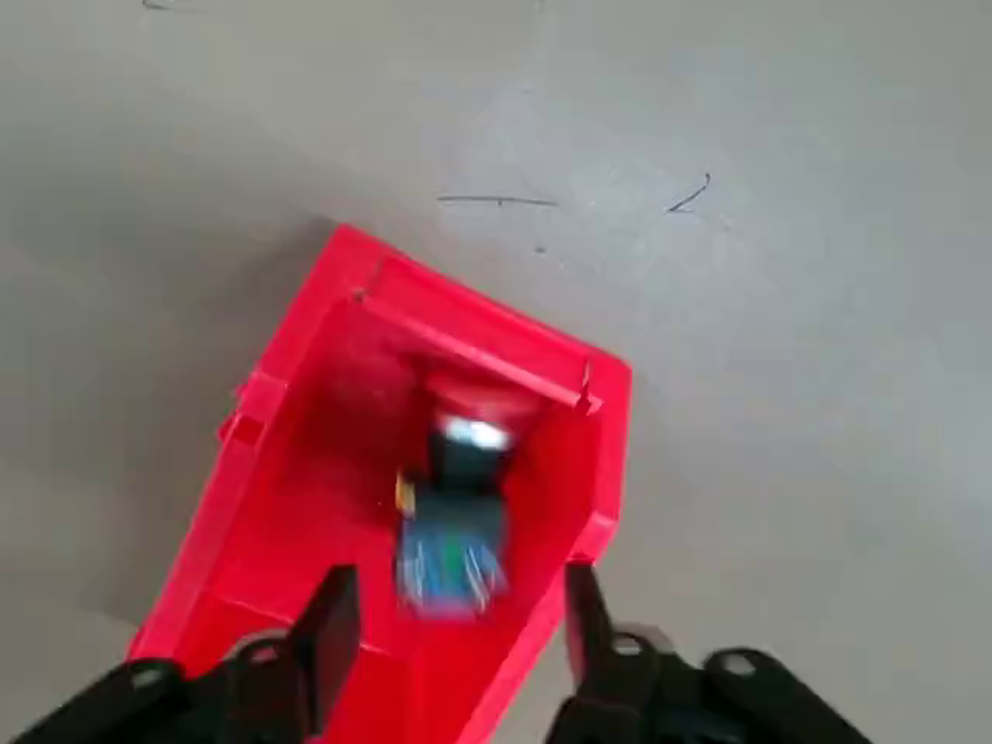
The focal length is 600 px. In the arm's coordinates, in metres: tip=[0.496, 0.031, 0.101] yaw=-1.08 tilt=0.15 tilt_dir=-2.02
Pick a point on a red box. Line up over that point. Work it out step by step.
Red box: at (318, 434)
Where the gripper would land: (458, 476)
Error right in the picture ≈ -0.054 m
Error up in the picture ≈ 0.013 m
Picture right, in the arm's axes = (cos(yaw), sin(yaw)) = (cos(-1.08), sin(-1.08)) = (0.471, -0.882)
Picture up, in the arm's axes = (-sin(yaw), cos(yaw)) = (0.882, 0.471)
Move = error right × picture right + error up × picture up = -0.054 × (0.471, -0.882) + 0.013 × (0.882, 0.471) = (-0.014, 0.054) m
Goal = tip + move = (0.496, 0.031) + (-0.014, 0.054) = (0.482, 0.085) m
Length of the move = √((-0.014)² + 0.054²) = 0.056 m
Lined up to begin with (within 0.02 m)? 0.056 ≥ 0.02, so no
